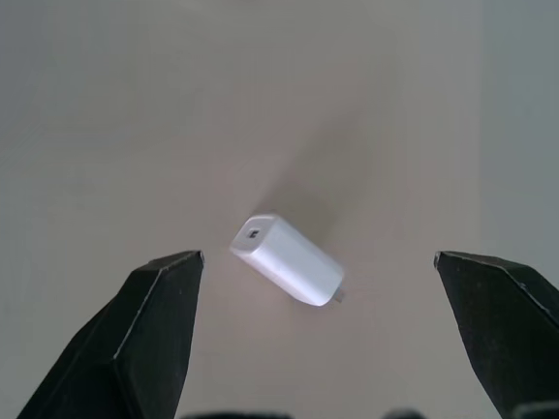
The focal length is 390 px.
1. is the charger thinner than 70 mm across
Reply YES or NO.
YES.
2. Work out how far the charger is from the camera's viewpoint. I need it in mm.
209 mm.
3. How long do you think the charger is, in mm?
70 mm.
